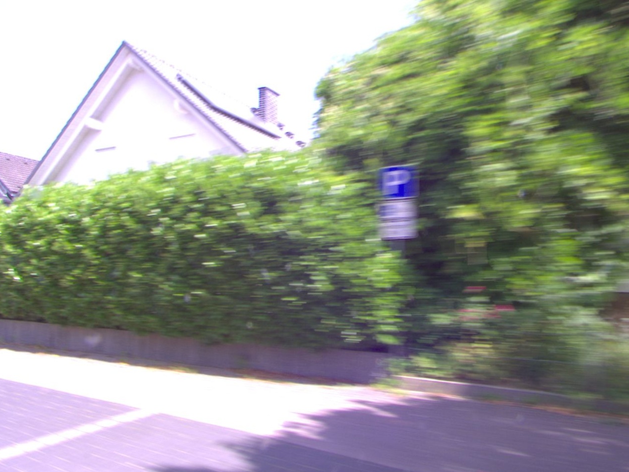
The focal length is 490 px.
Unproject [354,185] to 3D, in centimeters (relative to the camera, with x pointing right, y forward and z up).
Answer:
(55, 661, 65)

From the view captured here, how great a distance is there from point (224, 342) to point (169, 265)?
1.40 m

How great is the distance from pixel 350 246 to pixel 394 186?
1.07 m

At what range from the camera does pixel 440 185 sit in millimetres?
6445

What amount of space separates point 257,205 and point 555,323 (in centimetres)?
410

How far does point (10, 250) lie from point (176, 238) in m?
4.28

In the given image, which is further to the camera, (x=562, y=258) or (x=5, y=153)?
(x=5, y=153)

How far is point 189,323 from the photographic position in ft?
24.6

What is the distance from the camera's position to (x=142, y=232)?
7.63 m

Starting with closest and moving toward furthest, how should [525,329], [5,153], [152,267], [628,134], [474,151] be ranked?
[525,329], [474,151], [628,134], [152,267], [5,153]

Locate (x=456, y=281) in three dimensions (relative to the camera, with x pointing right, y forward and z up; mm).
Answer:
(1944, 6550, -594)

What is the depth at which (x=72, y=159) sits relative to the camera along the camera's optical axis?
18.2 meters

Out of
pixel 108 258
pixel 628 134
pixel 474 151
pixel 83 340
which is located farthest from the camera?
pixel 83 340

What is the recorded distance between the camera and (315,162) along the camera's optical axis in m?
6.90

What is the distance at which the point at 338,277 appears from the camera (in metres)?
6.19

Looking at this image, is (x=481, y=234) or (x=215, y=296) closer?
(x=481, y=234)

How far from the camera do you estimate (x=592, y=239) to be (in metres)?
6.32

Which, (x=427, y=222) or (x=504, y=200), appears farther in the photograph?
(x=427, y=222)

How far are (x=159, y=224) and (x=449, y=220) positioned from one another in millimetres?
4250

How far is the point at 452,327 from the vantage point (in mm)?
5992

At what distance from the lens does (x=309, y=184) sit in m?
6.42

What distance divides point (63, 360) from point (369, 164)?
6073mm

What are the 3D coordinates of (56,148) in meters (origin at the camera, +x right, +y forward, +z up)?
(-8.96, 17.66, 2.88)
